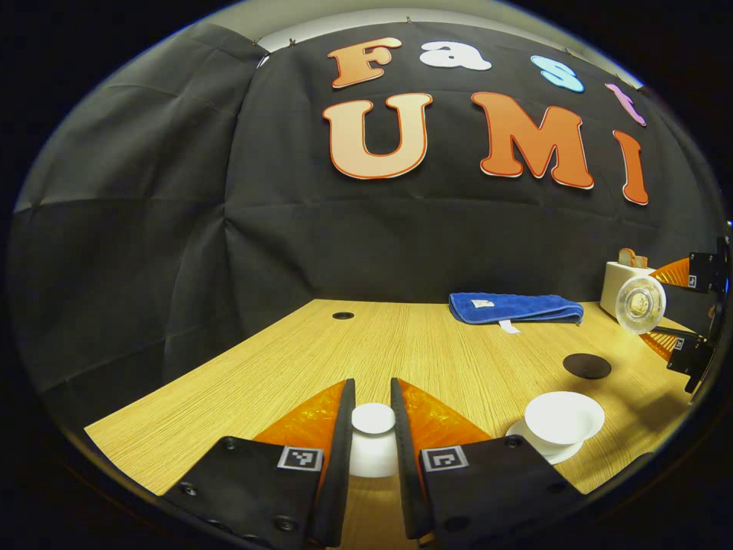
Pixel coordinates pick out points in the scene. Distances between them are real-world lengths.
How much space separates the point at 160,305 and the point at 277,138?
63.1cm

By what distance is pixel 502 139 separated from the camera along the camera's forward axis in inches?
19.61

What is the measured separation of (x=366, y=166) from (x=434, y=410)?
683 millimetres

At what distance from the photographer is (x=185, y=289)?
0.51 meters

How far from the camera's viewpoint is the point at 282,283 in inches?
29.18

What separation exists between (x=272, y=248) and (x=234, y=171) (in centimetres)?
31.1

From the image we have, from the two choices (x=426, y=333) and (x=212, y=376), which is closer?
(x=212, y=376)

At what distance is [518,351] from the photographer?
38.5 centimetres

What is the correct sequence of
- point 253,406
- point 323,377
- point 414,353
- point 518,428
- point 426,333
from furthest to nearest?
point 426,333
point 414,353
point 323,377
point 253,406
point 518,428

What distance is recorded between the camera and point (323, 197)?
2.199 feet

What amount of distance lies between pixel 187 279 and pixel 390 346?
1.777 feet

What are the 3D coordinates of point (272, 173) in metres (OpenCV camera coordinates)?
(-0.285, -0.349, 0.644)

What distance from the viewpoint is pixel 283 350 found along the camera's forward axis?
1.413ft

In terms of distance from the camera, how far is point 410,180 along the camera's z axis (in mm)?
610

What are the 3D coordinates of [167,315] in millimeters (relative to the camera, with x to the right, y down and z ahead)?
(-490, 107, 447)

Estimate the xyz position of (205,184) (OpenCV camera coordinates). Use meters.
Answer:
(-0.451, -0.292, 0.535)

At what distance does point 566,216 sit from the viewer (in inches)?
20.36

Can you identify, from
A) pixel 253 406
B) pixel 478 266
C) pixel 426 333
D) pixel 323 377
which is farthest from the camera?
pixel 478 266

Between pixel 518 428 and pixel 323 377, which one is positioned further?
pixel 323 377

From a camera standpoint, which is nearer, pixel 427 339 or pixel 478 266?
pixel 427 339

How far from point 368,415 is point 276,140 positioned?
80.9 cm

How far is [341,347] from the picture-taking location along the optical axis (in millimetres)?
454

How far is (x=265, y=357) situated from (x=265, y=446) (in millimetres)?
376
